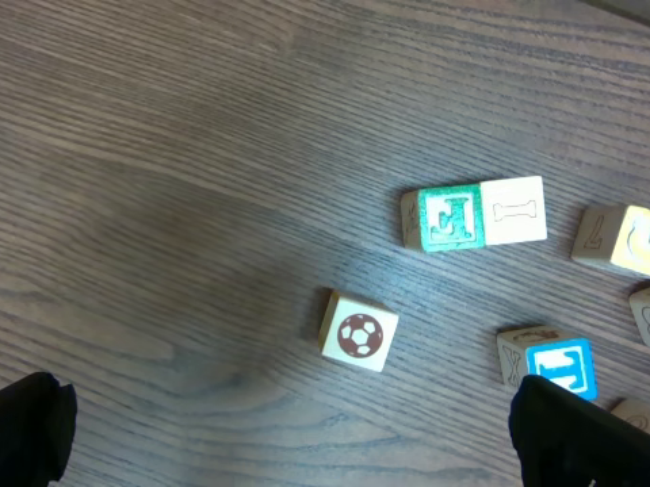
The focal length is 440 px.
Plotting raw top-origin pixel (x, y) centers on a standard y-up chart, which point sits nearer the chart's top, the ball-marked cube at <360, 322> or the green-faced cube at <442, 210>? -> the ball-marked cube
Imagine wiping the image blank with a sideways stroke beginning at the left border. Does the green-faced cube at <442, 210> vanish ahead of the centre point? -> no
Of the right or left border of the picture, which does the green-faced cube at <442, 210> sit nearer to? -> right
